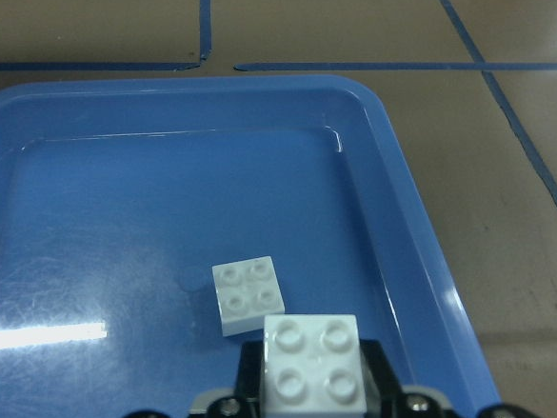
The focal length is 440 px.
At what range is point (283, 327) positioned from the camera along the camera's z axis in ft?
0.495

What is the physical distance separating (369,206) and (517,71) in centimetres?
22.3

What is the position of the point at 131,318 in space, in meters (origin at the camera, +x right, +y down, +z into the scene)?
(-0.075, 0.056, 0.226)

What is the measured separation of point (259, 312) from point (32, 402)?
10.9cm

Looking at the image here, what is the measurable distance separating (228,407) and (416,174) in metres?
0.234

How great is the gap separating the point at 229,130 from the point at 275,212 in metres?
0.074

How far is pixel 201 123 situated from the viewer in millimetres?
302

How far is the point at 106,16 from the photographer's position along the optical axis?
37.1 cm

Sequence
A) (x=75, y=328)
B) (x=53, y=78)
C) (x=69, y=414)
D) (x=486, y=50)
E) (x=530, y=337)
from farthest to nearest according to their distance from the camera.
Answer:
(x=486, y=50)
(x=53, y=78)
(x=530, y=337)
(x=75, y=328)
(x=69, y=414)

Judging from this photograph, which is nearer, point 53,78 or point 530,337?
point 530,337

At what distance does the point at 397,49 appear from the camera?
15.41 inches

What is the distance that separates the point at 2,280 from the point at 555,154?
37.4 centimetres

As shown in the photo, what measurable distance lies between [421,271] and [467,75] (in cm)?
22.6

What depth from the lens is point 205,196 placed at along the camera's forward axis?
10.83 inches

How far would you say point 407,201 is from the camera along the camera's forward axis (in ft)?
0.825

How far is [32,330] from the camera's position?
0.217 metres

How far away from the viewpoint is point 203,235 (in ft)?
0.848

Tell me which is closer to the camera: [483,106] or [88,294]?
[88,294]

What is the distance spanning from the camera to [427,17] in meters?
0.427

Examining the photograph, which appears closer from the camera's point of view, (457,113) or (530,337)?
(530,337)

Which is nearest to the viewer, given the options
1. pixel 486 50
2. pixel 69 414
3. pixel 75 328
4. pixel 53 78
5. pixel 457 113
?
pixel 69 414

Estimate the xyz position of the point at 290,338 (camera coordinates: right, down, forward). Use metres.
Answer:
(0.004, 0.043, 0.147)

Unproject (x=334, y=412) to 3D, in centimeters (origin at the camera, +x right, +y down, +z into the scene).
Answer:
(1.7, 6.2, 13.5)
